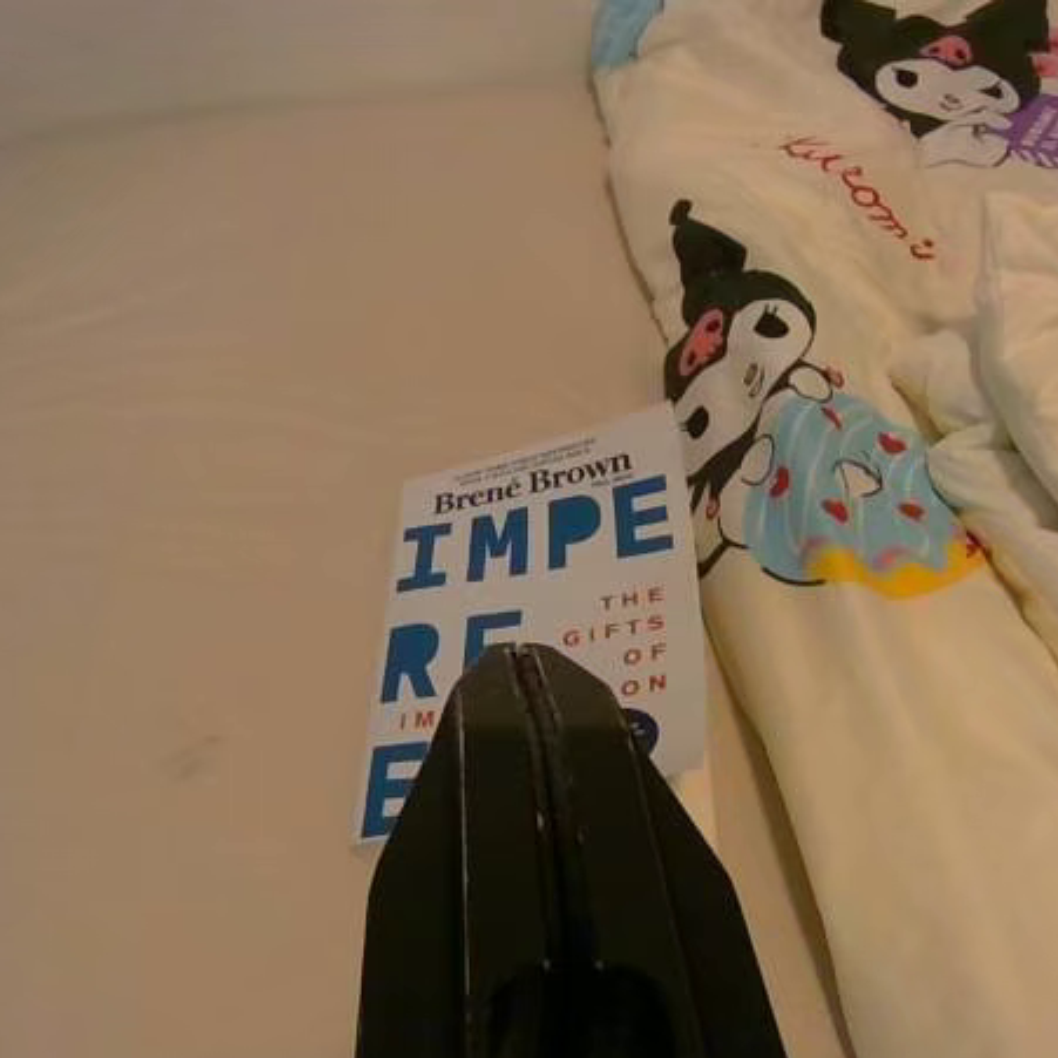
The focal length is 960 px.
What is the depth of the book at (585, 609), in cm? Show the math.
Actual span: about 14.0 cm
Opposite edges: (380, 656), (698, 584)
Apparent span = sqrt((698 - 380)^2 + (656 - 584)^2) = 326 px
Distance = focal length * actual span / apparent span = 960 * 14.0 / 326 = 41.2 cm
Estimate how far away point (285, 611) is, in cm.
46.5
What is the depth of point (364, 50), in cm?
86.4
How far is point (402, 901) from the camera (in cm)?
7.5
